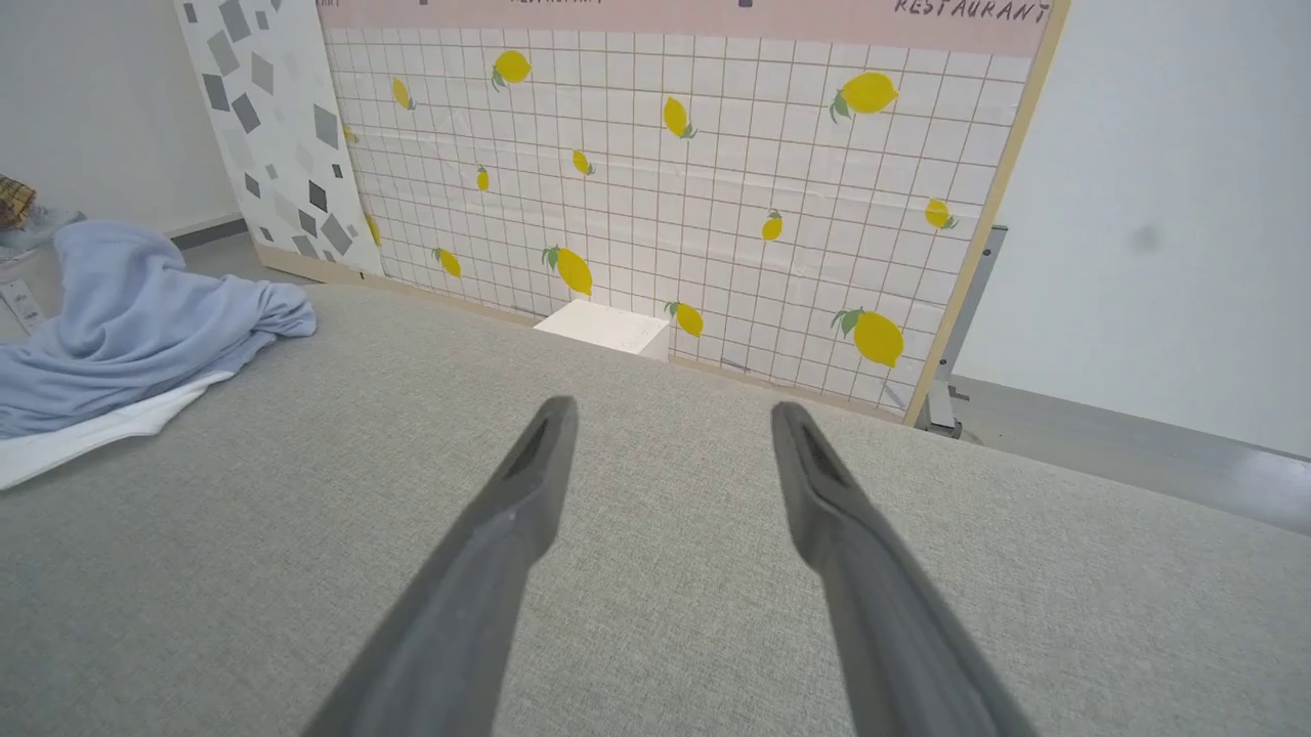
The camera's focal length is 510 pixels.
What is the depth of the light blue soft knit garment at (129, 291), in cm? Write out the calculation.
True size ≈ 12.6 cm
Endpoints: (106, 221), (162, 391)
Size in pixels = sqrt((162 - 106)^2 + (391 - 221)^2) = 179 px
Depth = focal length * true size / size in pixels = 510 * 12.6 / 179 = 35.9 cm
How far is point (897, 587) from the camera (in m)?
0.065
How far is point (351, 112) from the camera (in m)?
1.068
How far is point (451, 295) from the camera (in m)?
1.222
